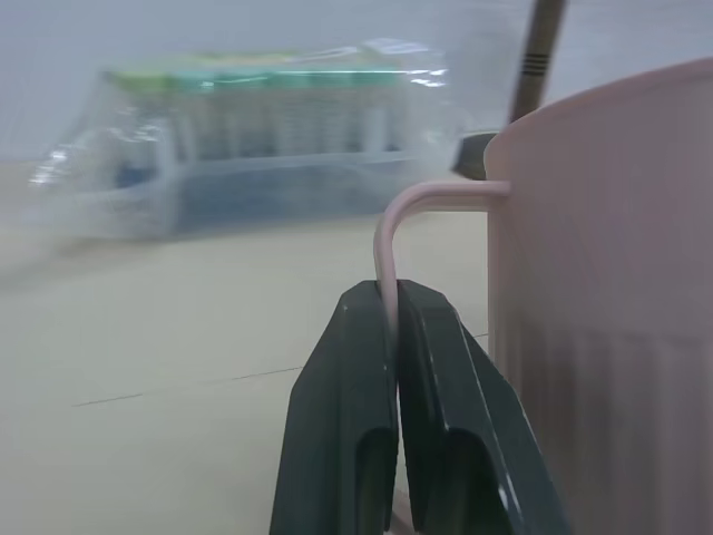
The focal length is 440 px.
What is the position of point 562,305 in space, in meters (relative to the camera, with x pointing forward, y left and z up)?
(0.086, -0.041, -0.007)

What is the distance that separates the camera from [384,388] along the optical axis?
62 mm

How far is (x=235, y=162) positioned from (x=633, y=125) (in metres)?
0.307

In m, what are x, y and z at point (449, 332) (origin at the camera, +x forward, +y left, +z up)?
(0.071, -0.015, -0.010)

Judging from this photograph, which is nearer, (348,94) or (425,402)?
(425,402)

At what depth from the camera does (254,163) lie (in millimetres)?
346

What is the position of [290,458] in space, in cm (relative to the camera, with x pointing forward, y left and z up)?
(5.9, 0.9, -2.5)

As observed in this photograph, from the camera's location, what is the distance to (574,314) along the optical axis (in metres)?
0.084

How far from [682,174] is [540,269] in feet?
0.095

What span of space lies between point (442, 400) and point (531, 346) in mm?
42

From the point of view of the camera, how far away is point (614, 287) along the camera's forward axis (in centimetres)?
7.9

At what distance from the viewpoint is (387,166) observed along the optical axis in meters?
0.369

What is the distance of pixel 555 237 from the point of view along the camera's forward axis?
87mm

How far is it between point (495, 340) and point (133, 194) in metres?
0.287

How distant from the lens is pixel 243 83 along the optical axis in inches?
12.50

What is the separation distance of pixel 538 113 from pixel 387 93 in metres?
0.276

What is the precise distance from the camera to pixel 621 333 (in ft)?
0.256

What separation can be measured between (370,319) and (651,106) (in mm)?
60

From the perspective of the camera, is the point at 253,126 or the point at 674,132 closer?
the point at 674,132

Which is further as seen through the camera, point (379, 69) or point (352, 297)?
point (379, 69)

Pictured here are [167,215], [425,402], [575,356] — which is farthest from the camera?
[167,215]

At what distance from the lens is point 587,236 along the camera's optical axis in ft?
0.268

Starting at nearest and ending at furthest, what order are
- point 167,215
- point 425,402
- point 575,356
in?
point 425,402, point 575,356, point 167,215
